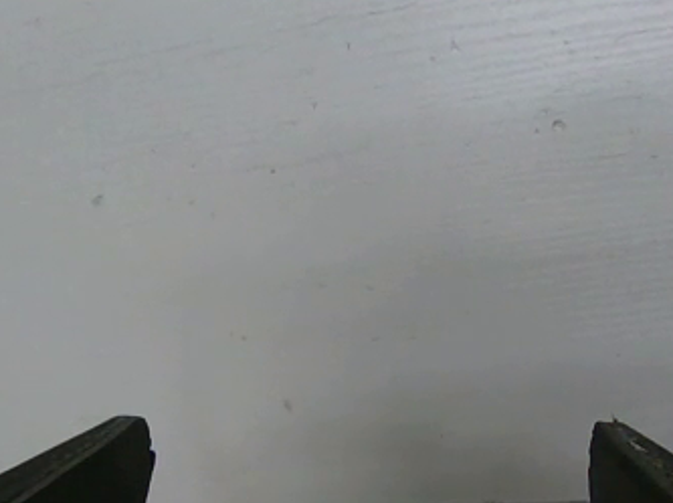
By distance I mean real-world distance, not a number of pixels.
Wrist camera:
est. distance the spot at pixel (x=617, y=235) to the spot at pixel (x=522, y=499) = 102 mm.
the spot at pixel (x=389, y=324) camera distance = 282 mm.
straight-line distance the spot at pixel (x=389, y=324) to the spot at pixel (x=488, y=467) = 64 mm.
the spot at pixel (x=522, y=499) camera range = 279 mm.
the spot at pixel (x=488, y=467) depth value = 281 mm.
